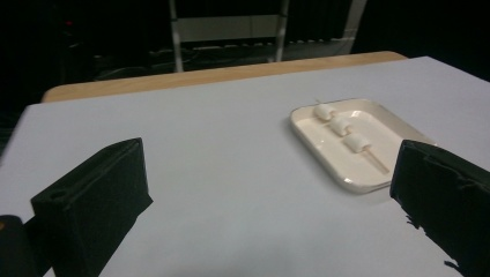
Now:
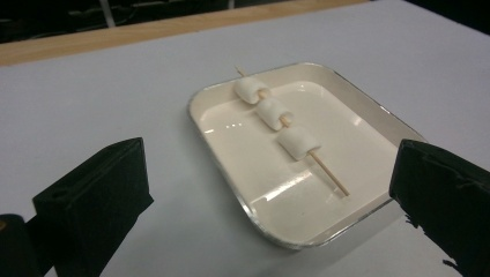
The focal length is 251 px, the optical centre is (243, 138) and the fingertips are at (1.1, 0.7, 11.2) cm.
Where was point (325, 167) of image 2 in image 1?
[375, 157]
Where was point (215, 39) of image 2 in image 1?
[294, 80]
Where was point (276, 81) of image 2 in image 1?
[340, 108]
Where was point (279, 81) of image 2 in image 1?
[342, 108]
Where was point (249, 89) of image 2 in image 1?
[325, 110]
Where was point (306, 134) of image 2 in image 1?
[363, 137]
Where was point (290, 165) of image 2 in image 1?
[352, 155]
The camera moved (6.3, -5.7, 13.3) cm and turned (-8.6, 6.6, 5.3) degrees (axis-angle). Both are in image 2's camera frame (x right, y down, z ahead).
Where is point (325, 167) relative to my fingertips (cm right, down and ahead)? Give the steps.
Same point in image 1: (375, 157)
Lens distortion: small
With the camera's turn undone = (375, 157) rotated by (8.6, -6.6, -5.3) degrees = (340, 109)
Parallax in y = 109 - 167 = -58 px
Pixels from centre = 109 - 138 = -29 px
Depth = (focal length * move down - pixels from centre * move ahead) / parallax = (251 * (-5.7) - (-29) * 13.3) / (-58) = (-1430.7 - (-385.7)) / (-58) = -1045 / (-58) = 18.0 cm
Right of the camera = (x - centre x) * depth / focal length = (325 - 243) * 18.0 / 251 = 5.9 cm
Down from the camera = (y - centre y) * depth / focal length = (167 - 138) * 18.0 / 251 = 2.1 cm
Offset = (right, down, depth) - fingertips = (5.9, 2.1, 18.0) - (1.1, 0.7, 11.2) = (4.8, 1.4, 6.8) cm
Is that point where the fingertips would close? no
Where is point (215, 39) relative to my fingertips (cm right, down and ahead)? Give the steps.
Same point in image 1: (294, 80)
Lens distortion: small
With the camera's turn undone = (294, 80) rotated by (8.6, -6.6, -5.3) degrees = (259, 36)
Parallax in x = 259 - 215 = 44 px
Pixels from centre = 259 - 243 = 16 px
Depth = (focal length * move right - pixels from centre * move ahead) / parallax = (251 * 6.3 - 16 * 13.3) / 44 = (1581.3 - 212.8) / 44 = 1368.5 / 44 = 31.1 cm
Right of the camera = (x - centre x) * depth / focal length = (215 - 243) * 31.1 / 251 = -3.5 cm
Down from the camera = (y - centre y) * depth / focal length = (39 - 138) * 31.1 / 251 = -12.3 cm
Offset = (right, down, depth) - fingertips = (-3.5, -12.3, 31.1) - (1.1, 0.7, 11.2) = (-4.6, -13.0, 19.9) cm
Is that point where the fingertips would close? no
